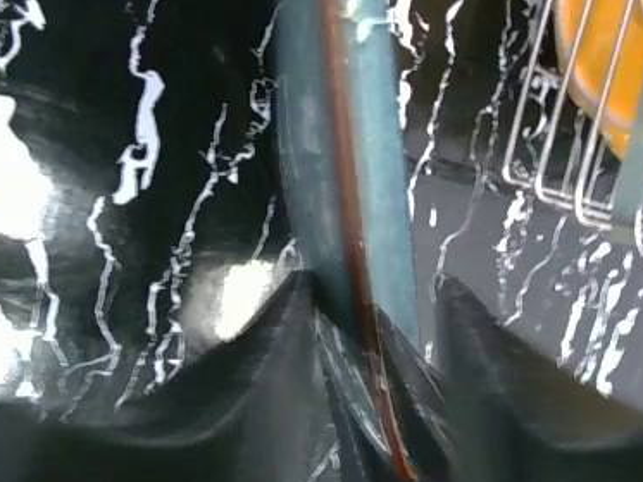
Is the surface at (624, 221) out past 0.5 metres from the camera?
Nope
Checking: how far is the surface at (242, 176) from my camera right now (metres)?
About 0.295 metres.
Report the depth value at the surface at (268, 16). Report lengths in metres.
About 0.279 metres.
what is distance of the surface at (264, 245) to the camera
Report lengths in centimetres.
31.1 centimetres or so.
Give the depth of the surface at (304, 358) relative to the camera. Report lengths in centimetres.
Looks like 9.7 centimetres.
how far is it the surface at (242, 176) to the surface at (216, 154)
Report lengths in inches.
~0.6 inches
